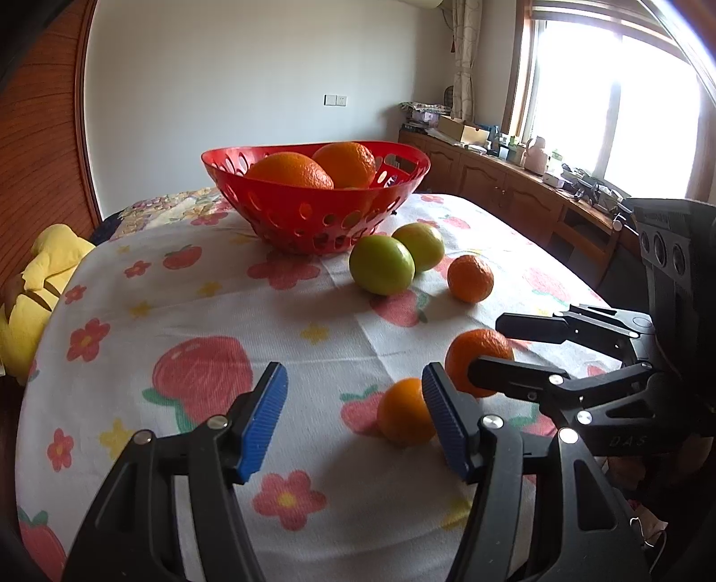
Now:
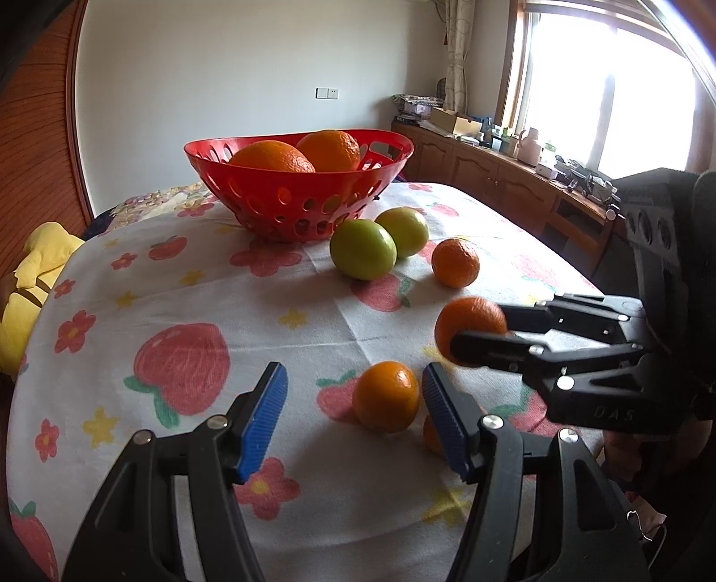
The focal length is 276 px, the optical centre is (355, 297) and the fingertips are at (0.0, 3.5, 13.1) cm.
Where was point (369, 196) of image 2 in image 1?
[387, 211]
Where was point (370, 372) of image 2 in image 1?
[394, 388]
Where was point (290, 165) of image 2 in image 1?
[310, 179]
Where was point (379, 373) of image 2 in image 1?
[401, 388]
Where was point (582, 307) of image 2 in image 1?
[595, 320]
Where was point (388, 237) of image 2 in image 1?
[406, 254]
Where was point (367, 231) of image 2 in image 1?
[386, 247]
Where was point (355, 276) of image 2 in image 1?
[374, 291]
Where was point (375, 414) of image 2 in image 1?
[398, 428]
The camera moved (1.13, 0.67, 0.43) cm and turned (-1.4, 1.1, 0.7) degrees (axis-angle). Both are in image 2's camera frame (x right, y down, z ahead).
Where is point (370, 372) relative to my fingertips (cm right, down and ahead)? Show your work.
In image 1: (394, 388)
Lens distortion: too large to triangulate
Depth by eye ≈ 13.4 cm
Right of the camera ≈ 0.7 cm
Down from the camera ≈ 3.8 cm
Offset = (right, down, depth) − fingertips = (0.7, 3.8, 13.4) − (0.0, 3.5, 13.1) = (0.7, 0.3, 0.3) cm
Would closing now pinch that exact spot? yes
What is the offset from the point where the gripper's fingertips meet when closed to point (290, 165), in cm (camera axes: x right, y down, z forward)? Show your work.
In image 1: (310, 179)
Lens distortion: too large to triangulate
Depth by eye ≈ 21.8 cm
Right of the camera ≈ -5.7 cm
Down from the camera ≈ -11.5 cm
Offset = (right, down, depth) − fingertips = (-5.7, -11.5, 21.8) − (0.0, 3.5, 13.1) = (-5.7, -15.0, 8.7) cm
Would closing now pinch that exact spot? no
